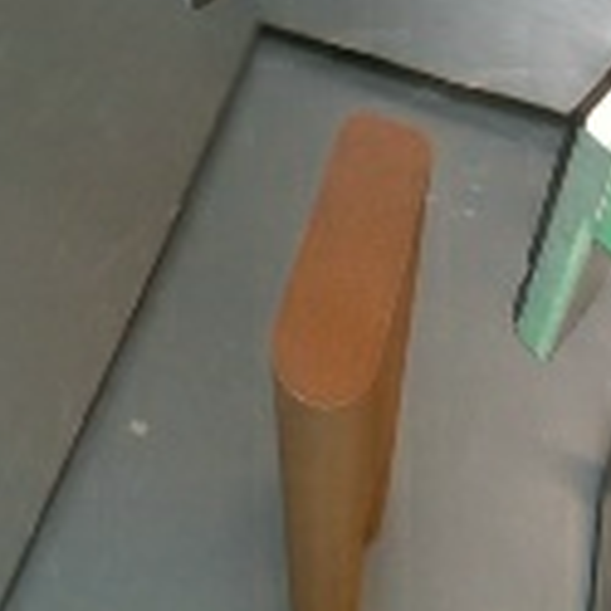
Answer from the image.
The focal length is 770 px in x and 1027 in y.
(1) The spot at pixel <598, 510> closer than 16 centimeters to the lens? (Y/N)
Solution: N
(2) How far does the spot at pixel <466, 432> lie from the point of view of this shot?
Solution: 32 centimeters
(3) How far back from the lens is the spot at pixel <344, 261>?
Solution: 17 centimeters
(4) Distance of the spot at pixel <315, 608> from the lens?
Solution: 24 centimeters
(5) Okay, the spot at pixel <344, 520> versus the spot at pixel <266, 344>: which one's closer to the camera?
Solution: the spot at pixel <344, 520>
(6) Depth estimate for the spot at pixel <7, 124>, please.
Solution: 31 centimeters
(7) How much distance lies between the spot at pixel <266, 344> and the spot at pixel <466, 432>, point to point?
Solution: 9 centimeters
(8) The spot at pixel <315, 608> and the spot at pixel <344, 520>: distance?
Solution: 5 centimeters
